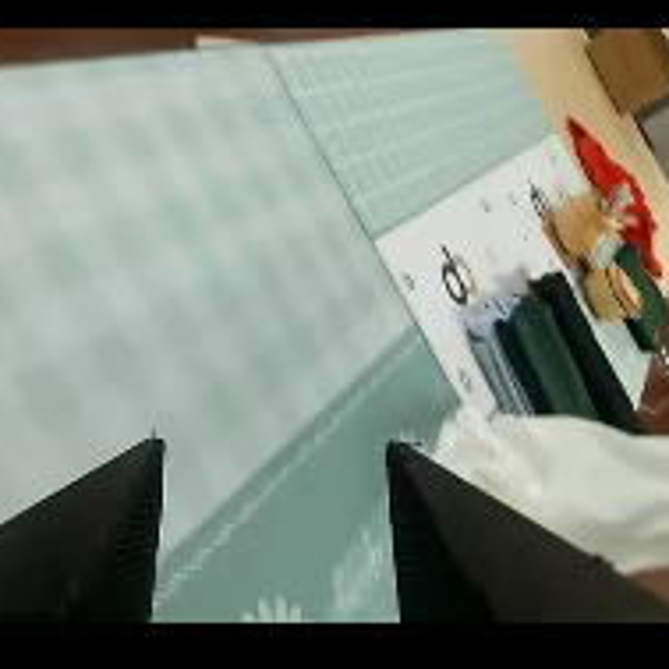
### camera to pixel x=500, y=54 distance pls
202.4 cm

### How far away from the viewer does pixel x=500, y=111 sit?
182.2 cm

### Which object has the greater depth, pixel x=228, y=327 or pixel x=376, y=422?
pixel x=376, y=422

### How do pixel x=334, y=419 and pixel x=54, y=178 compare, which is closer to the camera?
pixel x=54, y=178

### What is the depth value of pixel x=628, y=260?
201.8 cm

